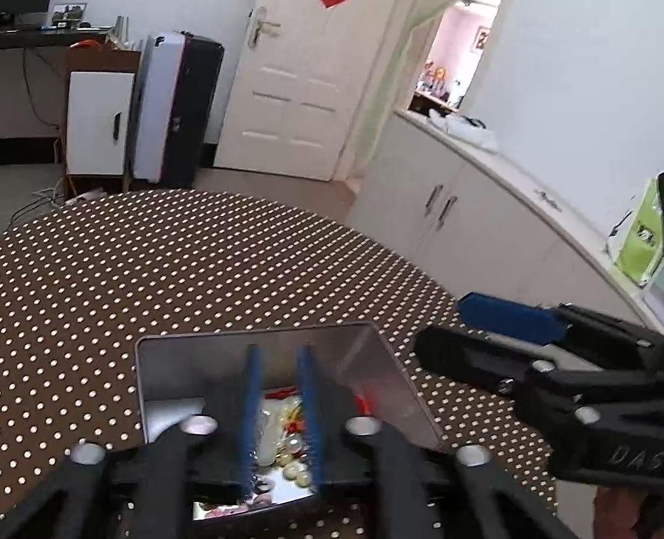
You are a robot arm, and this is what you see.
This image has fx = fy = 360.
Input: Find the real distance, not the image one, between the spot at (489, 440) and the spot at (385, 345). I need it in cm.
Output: 15.7
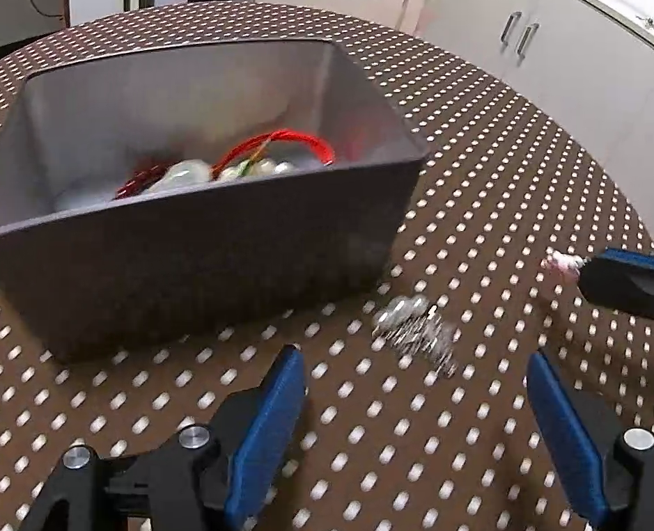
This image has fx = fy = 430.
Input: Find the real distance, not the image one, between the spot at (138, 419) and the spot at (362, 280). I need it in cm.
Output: 10.1
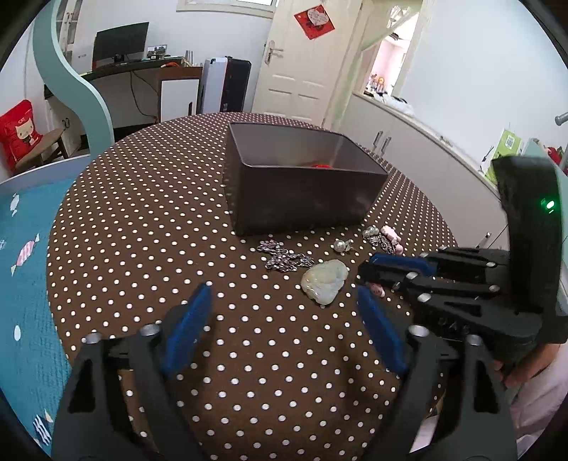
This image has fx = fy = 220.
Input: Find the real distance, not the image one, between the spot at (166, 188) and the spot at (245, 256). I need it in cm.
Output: 12.0
